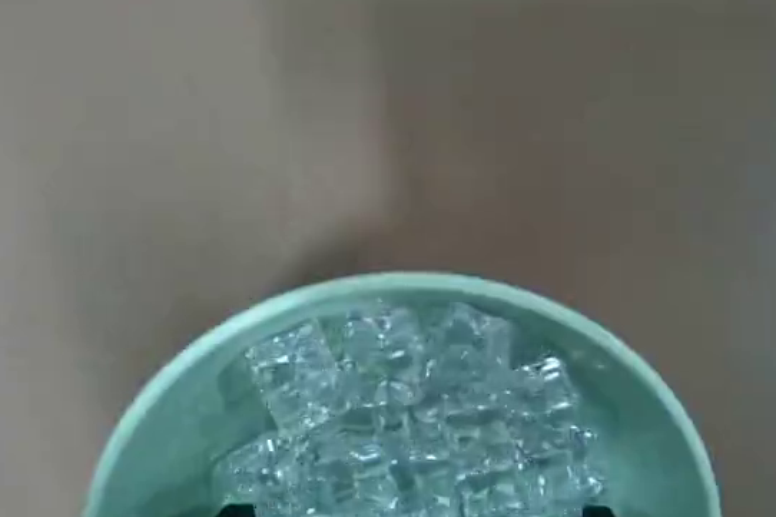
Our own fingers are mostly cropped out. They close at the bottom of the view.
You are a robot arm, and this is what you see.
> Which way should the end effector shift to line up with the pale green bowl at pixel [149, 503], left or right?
The answer is left.
